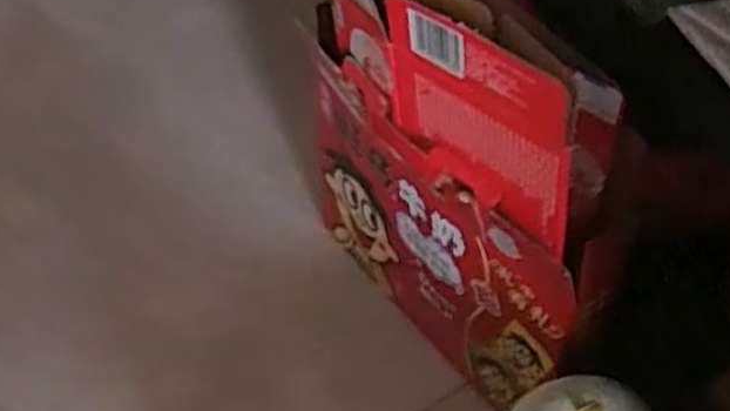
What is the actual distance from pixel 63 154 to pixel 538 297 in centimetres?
77.1

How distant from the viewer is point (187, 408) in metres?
1.027

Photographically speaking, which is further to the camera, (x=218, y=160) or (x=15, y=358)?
(x=218, y=160)

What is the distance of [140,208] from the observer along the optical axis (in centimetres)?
124.3

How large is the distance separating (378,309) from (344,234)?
0.121 m

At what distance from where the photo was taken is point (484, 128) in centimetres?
73.0

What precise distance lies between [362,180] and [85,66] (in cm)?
65.5

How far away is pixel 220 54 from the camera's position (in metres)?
1.443

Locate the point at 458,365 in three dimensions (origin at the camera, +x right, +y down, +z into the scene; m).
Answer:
(0.106, 0.180, 1.014)

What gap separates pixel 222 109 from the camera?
1358 mm

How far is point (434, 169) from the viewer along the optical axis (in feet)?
2.640

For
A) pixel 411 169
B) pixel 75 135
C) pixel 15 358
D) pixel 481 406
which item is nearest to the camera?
pixel 411 169

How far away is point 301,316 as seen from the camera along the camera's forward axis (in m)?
1.090

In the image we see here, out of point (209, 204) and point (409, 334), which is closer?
point (409, 334)

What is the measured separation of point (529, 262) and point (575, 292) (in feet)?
0.171

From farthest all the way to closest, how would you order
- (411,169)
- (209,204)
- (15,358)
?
1. (209,204)
2. (15,358)
3. (411,169)

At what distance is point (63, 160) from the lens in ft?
4.236

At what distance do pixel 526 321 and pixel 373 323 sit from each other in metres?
0.267

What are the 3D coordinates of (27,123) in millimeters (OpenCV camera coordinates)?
(-512, -126, 1424)

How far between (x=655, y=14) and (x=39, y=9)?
1132mm

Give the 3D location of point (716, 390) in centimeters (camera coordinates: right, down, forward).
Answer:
(37.1, 19.6, 92.8)

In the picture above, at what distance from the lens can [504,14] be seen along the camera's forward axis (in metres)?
0.707
